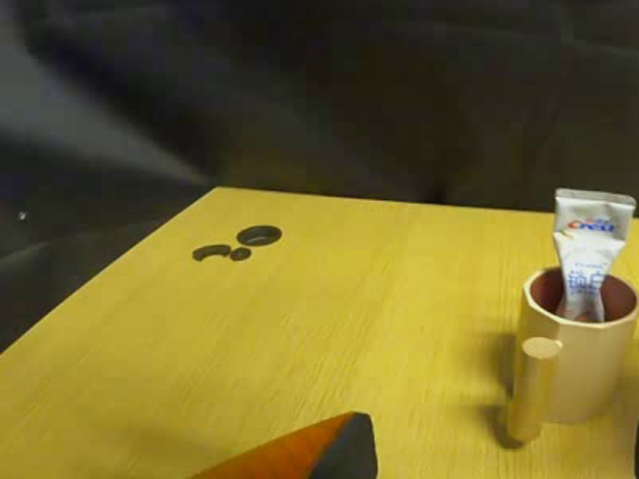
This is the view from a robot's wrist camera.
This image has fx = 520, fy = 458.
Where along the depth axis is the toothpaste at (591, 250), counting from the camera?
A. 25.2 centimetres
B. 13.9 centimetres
A
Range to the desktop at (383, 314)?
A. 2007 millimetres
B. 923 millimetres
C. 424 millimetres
C
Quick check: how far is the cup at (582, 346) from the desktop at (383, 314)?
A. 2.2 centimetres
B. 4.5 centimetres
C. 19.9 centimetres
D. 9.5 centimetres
C
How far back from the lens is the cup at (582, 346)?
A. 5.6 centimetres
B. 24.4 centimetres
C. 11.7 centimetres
B
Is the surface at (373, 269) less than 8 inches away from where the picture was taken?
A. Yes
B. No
B
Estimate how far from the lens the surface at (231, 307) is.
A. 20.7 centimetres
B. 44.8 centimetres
B
